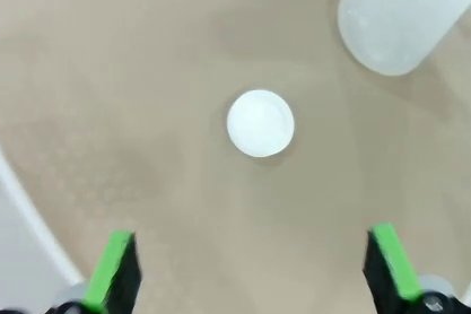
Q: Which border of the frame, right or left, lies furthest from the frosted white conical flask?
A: left
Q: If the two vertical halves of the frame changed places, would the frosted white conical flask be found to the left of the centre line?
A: yes
